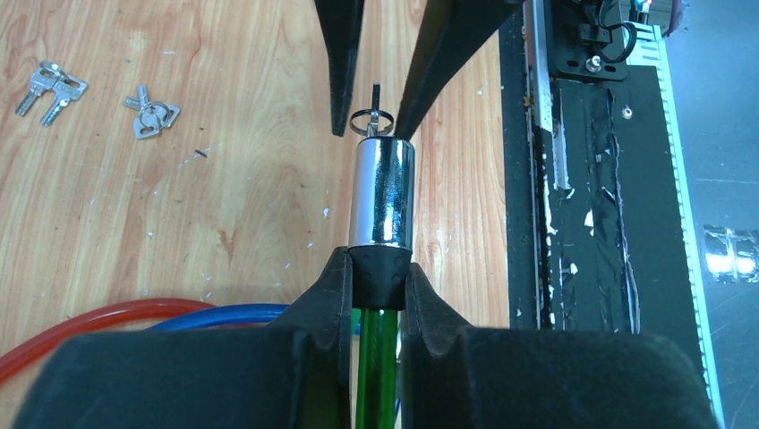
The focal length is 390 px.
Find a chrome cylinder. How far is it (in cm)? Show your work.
Location: (383, 179)
Edges: (380, 245), (386, 137)
Size in the image = √((386 − 380)² + (245 − 137)²) = 108 px
Real size ≈ 3.7 cm
Distance from the camera = focal length × real size ÷ size in the image = 390 × 3.7 ÷ 108 = 13.4 cm
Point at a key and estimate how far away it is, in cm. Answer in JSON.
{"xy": [70, 91], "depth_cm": 27.7}
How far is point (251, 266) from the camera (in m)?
0.27
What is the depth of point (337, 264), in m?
0.12
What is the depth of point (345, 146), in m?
0.30
